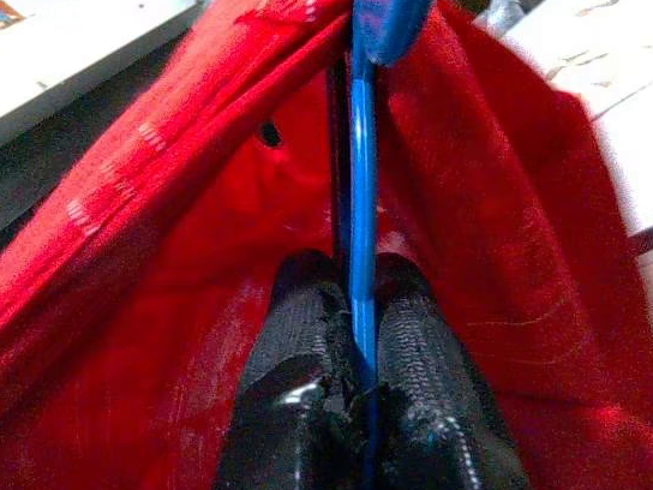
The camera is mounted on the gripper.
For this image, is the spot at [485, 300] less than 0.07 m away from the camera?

no

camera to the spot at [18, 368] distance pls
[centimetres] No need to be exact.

7

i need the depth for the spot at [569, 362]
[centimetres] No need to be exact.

11

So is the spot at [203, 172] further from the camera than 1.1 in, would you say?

yes

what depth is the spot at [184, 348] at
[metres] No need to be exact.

0.16

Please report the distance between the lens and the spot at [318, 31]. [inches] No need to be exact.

3

